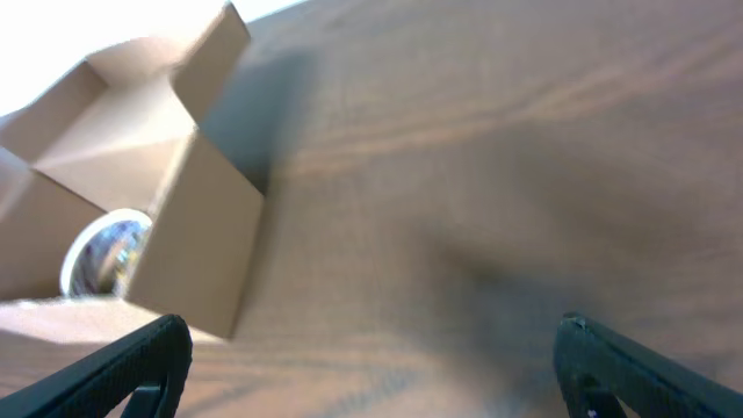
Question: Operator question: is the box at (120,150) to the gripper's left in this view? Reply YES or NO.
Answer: YES

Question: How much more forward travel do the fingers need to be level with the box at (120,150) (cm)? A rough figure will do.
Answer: 22 cm

